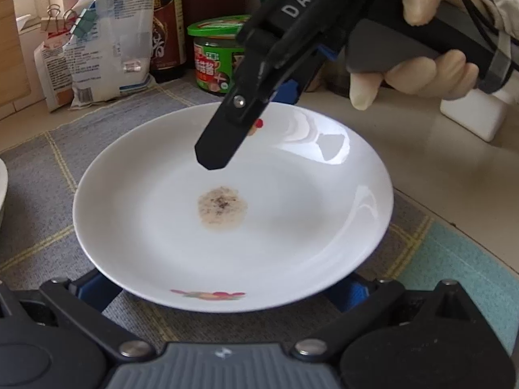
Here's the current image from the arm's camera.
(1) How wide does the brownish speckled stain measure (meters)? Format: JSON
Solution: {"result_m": 0.029}
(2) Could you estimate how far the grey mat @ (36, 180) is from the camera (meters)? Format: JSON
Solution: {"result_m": 0.220}
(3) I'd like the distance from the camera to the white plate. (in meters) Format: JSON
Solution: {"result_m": 0.167}
